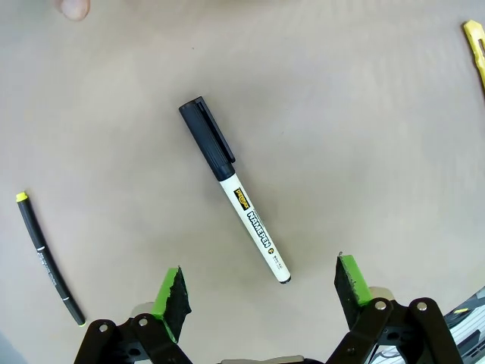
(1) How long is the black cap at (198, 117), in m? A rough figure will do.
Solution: 0.05m
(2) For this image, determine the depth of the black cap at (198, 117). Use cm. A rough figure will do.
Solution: 15cm
